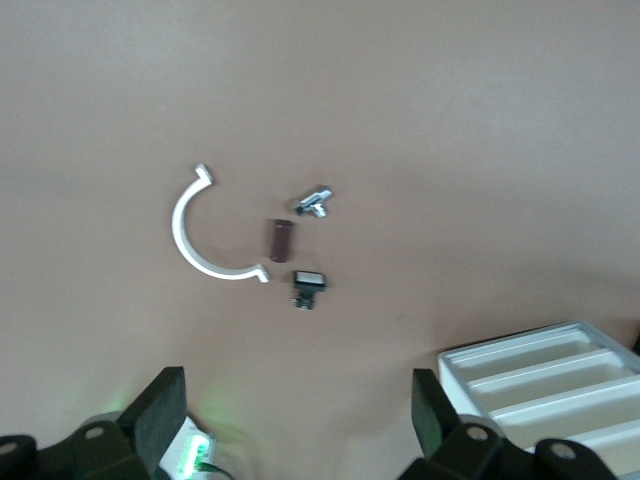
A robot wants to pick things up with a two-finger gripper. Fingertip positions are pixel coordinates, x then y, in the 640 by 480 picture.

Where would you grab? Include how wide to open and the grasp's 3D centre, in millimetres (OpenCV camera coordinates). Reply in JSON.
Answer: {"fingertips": [[178, 251], [196, 242]], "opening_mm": 32, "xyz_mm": [-207, 4, 592]}

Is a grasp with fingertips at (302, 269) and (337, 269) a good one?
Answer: No

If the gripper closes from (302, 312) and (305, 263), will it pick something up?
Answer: Yes

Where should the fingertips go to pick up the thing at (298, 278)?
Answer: [[285, 287], [332, 288]]

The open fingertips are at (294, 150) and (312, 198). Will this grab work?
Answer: No

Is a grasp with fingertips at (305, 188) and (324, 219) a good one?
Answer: Yes

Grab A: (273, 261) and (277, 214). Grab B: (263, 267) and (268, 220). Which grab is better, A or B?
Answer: A

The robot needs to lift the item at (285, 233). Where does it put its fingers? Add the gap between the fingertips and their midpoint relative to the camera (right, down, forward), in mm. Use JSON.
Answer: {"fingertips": [[266, 237], [296, 241]], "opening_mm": 46, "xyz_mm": [-64, -8, 600]}

